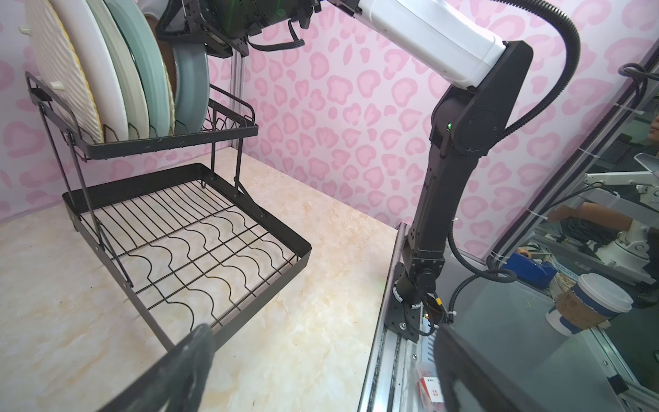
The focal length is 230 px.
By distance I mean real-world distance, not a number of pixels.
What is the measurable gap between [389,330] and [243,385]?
0.934 feet

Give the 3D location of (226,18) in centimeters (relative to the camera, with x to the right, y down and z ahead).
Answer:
(-11.5, -21.6, 28.3)

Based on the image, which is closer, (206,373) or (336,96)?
(206,373)

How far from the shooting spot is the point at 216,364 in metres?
0.35

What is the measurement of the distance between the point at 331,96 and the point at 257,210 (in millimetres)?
436

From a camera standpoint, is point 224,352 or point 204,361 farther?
point 224,352

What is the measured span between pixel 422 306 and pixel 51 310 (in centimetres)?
67.1

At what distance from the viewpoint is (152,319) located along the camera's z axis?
307 millimetres

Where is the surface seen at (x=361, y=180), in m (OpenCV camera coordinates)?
(0.147, -0.086, 0.818)

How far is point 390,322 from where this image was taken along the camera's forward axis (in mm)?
471

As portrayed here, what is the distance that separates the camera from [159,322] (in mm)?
371

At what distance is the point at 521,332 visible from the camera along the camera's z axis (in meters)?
0.55

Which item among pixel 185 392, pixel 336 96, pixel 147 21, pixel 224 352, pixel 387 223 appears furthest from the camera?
pixel 387 223

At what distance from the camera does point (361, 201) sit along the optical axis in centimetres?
84.9

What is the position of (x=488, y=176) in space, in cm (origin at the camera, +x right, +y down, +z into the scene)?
(48.2, -7.8, 65.7)

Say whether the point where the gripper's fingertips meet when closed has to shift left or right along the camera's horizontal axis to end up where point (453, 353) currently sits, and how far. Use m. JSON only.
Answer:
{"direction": "right", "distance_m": 0.048}

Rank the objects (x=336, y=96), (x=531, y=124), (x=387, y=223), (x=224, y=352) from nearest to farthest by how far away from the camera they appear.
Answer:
1. (x=224, y=352)
2. (x=531, y=124)
3. (x=336, y=96)
4. (x=387, y=223)

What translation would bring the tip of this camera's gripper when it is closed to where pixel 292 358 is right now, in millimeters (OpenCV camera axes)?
(-44, 185, 288)

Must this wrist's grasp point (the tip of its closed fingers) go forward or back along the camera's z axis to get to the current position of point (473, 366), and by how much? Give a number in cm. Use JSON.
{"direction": "back", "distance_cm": 2.4}

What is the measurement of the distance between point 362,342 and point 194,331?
0.42 m

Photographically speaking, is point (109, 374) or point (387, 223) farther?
point (387, 223)

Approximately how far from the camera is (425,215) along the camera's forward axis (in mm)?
387

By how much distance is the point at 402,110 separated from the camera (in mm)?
687

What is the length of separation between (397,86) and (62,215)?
2.808ft

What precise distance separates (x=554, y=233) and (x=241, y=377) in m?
1.34

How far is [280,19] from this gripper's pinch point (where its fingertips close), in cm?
33.0

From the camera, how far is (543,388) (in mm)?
453
